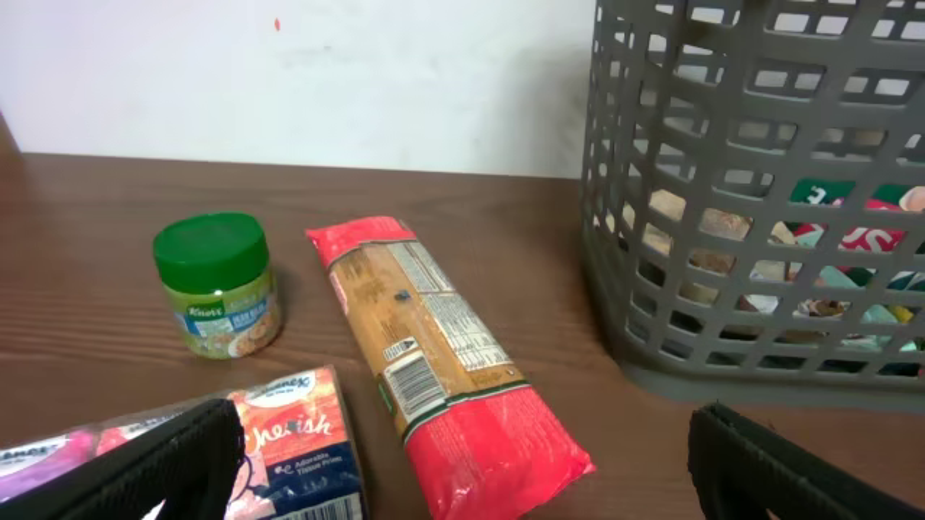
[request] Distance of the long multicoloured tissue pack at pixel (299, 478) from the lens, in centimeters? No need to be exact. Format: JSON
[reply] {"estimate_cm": 20}
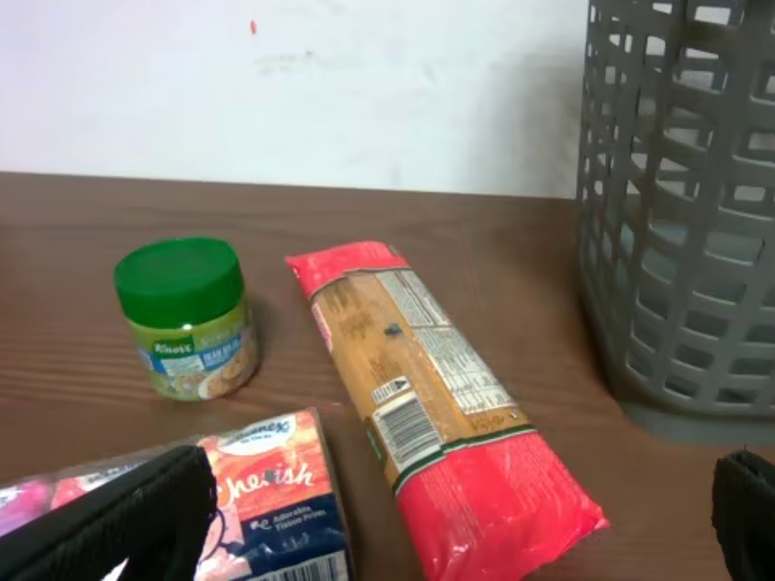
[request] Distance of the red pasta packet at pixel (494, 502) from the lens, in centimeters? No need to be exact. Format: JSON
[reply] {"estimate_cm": 24}
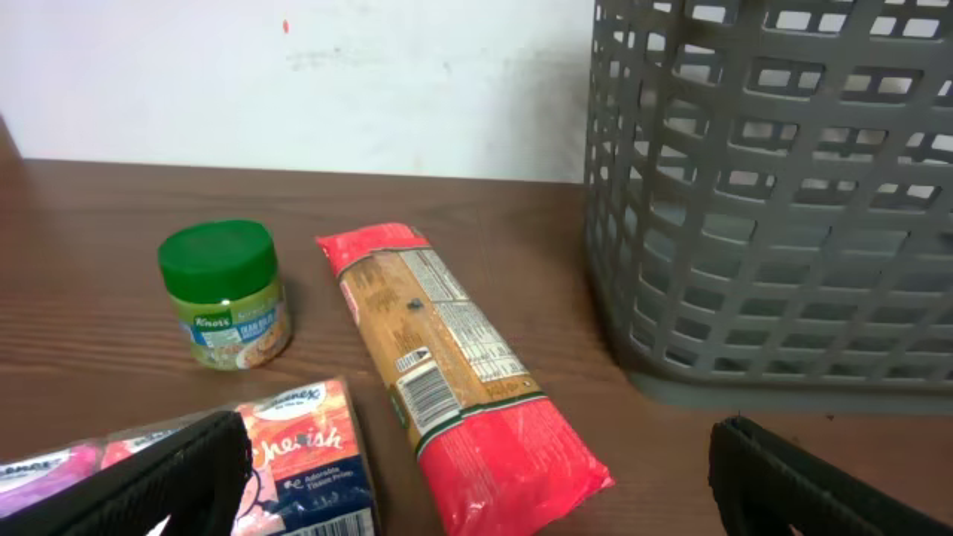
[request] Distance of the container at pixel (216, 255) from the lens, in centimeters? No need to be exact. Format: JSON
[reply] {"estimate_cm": 29}
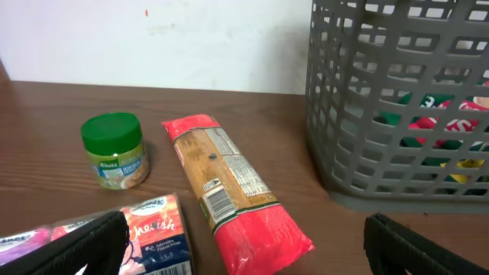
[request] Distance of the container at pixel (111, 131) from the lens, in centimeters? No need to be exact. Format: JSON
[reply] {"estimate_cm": 29}
